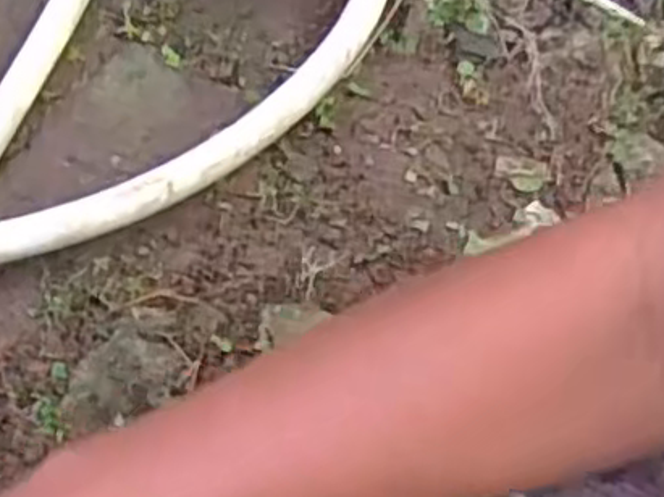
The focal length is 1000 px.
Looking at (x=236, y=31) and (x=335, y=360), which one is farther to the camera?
(x=236, y=31)

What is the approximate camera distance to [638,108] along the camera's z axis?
0.581 metres

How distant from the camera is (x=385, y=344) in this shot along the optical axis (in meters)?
0.307

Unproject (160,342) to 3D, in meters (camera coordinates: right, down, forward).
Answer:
(-0.077, 0.042, 0.444)

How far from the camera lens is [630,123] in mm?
575

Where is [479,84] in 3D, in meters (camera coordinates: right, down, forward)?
(0.081, -0.092, 0.566)

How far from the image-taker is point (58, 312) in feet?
1.555

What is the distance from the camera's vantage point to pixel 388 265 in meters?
0.497

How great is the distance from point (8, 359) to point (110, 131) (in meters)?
0.138

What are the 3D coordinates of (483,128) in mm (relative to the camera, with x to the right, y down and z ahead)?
(82, -66, 555)

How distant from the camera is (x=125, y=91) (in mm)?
541

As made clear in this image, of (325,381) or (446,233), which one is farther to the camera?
(446,233)

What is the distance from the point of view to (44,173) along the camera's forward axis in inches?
20.11

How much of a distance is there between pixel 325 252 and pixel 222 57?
0.473 feet

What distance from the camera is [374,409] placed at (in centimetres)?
30.6

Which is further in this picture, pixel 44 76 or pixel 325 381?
pixel 44 76

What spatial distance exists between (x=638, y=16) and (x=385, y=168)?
19.6 centimetres

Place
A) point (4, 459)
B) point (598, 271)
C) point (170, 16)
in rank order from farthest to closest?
1. point (170, 16)
2. point (4, 459)
3. point (598, 271)

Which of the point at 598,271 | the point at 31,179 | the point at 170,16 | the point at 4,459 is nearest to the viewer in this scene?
the point at 598,271

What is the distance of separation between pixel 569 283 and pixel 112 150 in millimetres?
298

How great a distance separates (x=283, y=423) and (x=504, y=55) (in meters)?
0.330

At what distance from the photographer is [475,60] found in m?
0.570

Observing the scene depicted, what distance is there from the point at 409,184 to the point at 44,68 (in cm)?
20.7
